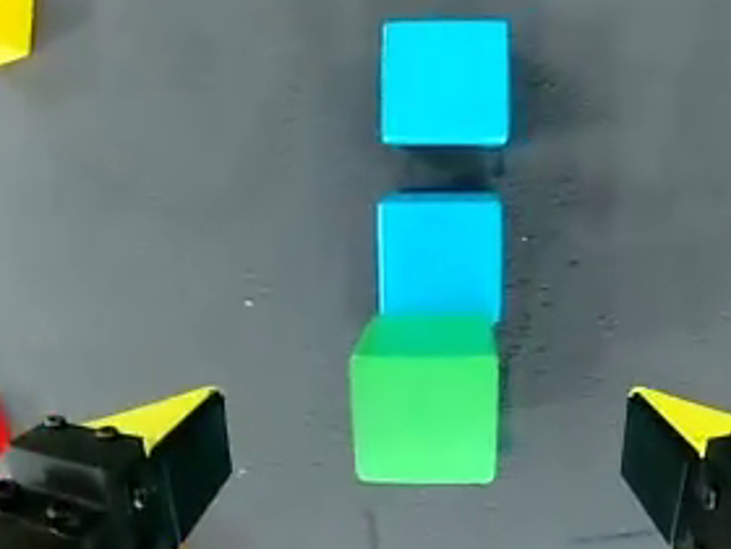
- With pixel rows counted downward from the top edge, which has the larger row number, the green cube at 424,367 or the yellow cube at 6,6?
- the green cube
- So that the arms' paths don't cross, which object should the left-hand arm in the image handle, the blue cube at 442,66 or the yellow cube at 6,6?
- the yellow cube
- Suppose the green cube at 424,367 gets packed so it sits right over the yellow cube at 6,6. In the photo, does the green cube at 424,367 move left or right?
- left
